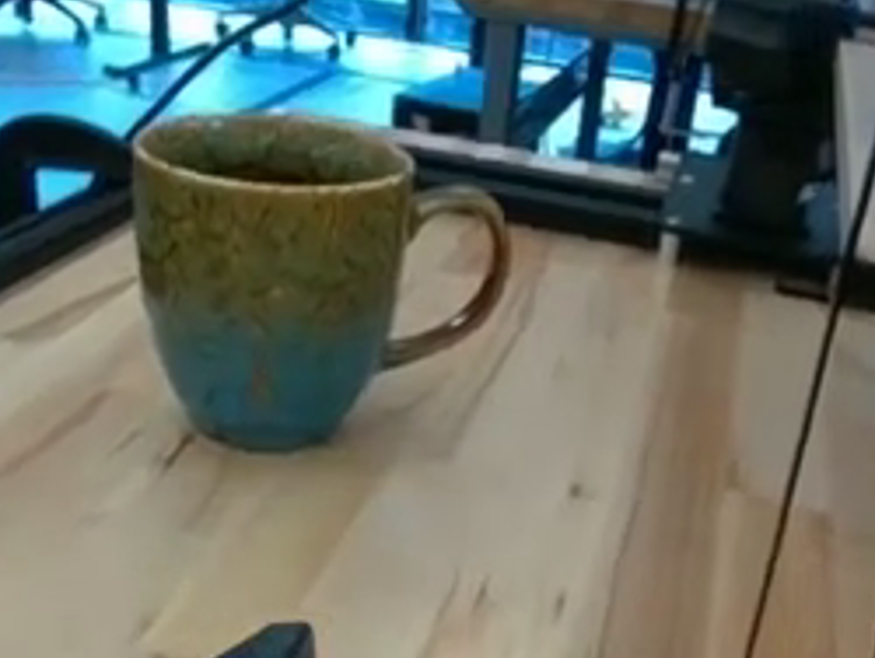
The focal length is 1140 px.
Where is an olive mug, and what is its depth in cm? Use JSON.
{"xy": [274, 274], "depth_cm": 40.0}
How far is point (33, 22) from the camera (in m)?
4.631
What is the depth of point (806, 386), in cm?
58.7
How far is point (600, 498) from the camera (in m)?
0.461
